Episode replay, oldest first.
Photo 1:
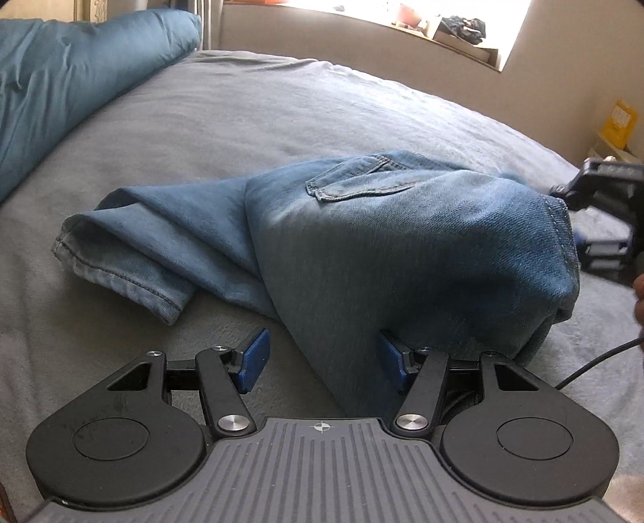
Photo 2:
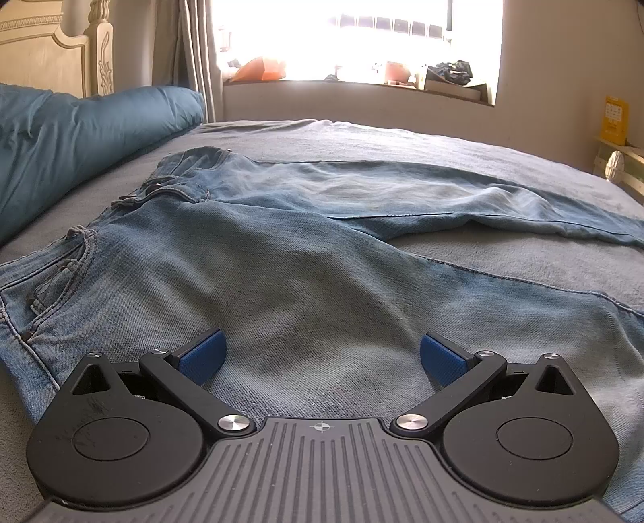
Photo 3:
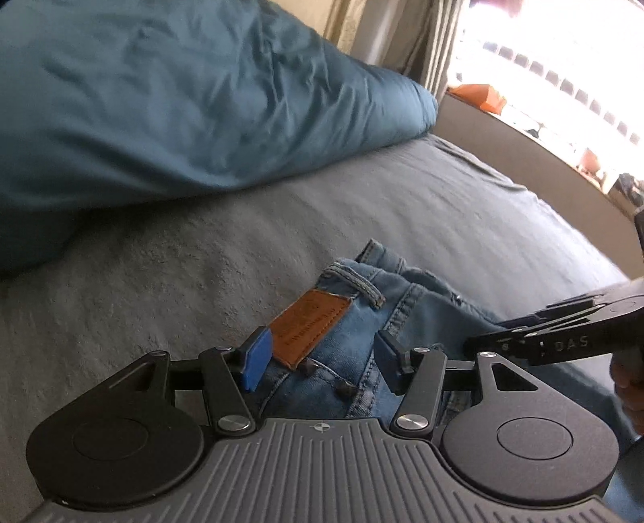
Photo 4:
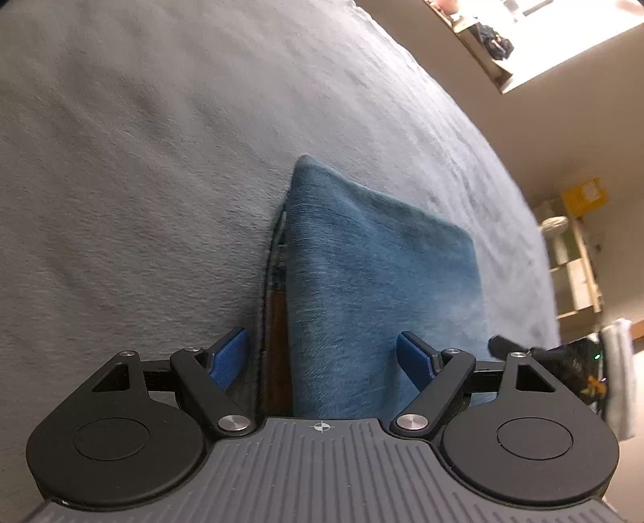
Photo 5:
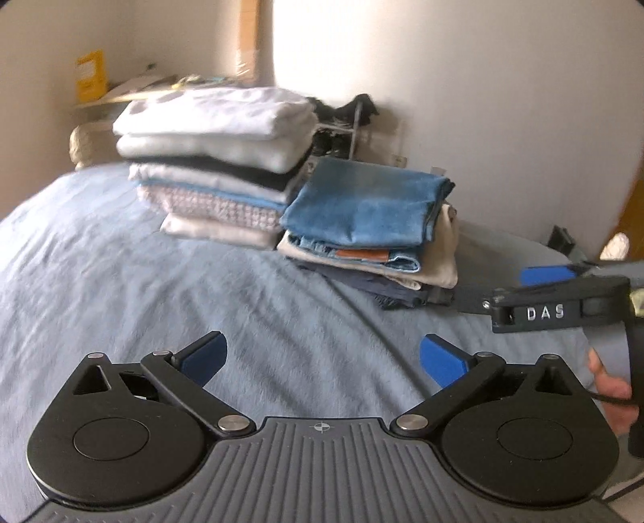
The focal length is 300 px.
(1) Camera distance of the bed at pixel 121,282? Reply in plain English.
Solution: The depth is 381 mm.
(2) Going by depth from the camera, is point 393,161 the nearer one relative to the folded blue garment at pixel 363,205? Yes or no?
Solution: No.
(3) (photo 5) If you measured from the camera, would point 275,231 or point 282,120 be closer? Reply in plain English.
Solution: Looks like point 282,120.
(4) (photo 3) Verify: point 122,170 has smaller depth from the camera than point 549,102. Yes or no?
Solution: Yes.
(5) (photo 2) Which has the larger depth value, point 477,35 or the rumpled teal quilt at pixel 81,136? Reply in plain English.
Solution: That's point 477,35.
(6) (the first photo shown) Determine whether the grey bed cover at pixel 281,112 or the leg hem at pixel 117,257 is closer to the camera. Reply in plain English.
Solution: That's the leg hem.
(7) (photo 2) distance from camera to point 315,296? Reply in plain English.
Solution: About 158 mm.
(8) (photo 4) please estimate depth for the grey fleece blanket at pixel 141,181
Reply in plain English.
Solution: About 144 mm.
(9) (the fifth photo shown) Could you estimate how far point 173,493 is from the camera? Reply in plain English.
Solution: I'd estimate 39 mm.
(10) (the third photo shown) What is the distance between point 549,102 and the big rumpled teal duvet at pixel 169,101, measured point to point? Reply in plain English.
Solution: It comes to 2160 mm.
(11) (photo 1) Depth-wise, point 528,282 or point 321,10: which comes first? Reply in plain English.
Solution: Pretty sure it's point 528,282.
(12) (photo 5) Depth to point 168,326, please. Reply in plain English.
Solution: Its depth is about 344 mm.
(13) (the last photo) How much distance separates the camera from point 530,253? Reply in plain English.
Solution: The depth is 534 mm.
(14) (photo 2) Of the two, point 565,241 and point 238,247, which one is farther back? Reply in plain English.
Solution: It would be point 565,241.
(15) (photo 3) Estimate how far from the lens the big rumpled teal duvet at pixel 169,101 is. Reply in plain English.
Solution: The depth is 204 mm.
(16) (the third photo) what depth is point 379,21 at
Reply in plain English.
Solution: 1036 mm from the camera.
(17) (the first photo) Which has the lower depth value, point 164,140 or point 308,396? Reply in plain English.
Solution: It looks like point 308,396 is nearer.
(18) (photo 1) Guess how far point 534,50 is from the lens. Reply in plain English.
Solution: 911 mm, roughly.
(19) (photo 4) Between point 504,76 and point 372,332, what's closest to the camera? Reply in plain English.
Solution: point 372,332
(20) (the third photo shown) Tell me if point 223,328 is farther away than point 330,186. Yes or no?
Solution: No.
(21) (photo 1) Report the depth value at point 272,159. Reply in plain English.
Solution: That's 322 mm.
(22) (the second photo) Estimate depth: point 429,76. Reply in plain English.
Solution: Close to 1247 mm.
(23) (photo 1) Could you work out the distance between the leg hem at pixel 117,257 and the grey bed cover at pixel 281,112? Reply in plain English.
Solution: Close to 337 mm.
